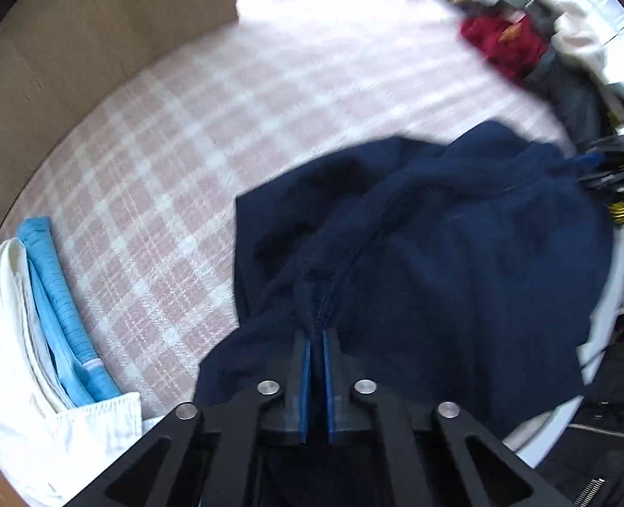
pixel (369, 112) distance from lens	20 cm
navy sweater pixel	(452, 252)
